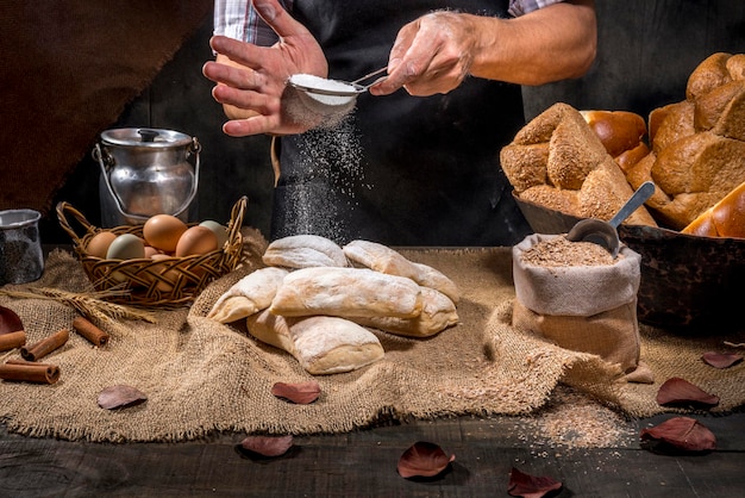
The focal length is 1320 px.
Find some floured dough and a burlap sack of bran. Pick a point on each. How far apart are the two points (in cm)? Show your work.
Floured dough: at (346, 293), depth: about 138.1 cm
Burlap sack of bran: at (582, 305), depth: about 130.1 cm
Difference across the image: about 23.5 cm
Depth difference = 138.1 - 130.1 = 8.0 cm
Distance = sqrt(difference across the image^2 + depth difference^2) = sqrt(23.5^2 + 8.0^2) = 24.8 cm
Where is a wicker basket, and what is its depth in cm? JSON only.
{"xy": [155, 273], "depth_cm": 149.5}
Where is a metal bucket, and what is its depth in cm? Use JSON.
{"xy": [145, 174], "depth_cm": 177.0}
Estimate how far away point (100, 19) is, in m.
1.984
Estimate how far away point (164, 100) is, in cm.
209.8
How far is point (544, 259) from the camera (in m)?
1.327
